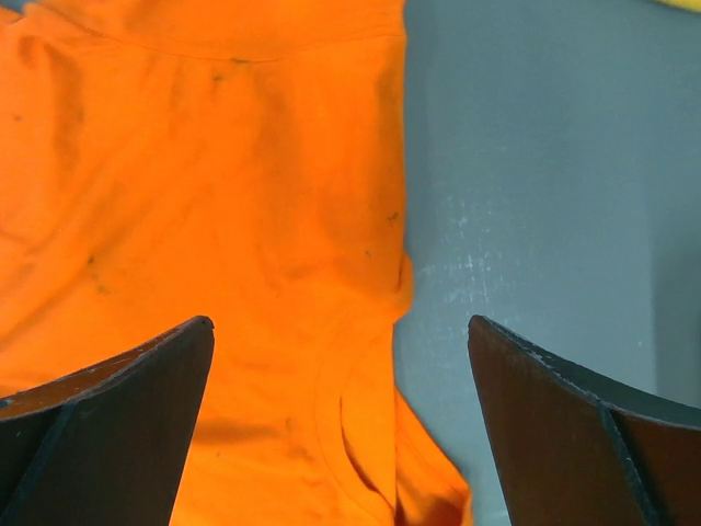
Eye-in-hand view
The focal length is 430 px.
Find the depth of point (142, 199). [inches] Tell me briefly.
Approximately 8.7 in.

Find the depth of point (461, 453). [inches] Tell me briefly.
Approximately 9.9 in.

Find the depth of point (107, 180). [inches] Tell me briefly.
Approximately 8.7 in.

Find the depth of point (697, 352). [inches] Tell me briefly.
Approximately 9.2 in.

Find the depth of point (656, 319). [inches] Tell me briefly.
Approximately 9.1 in.

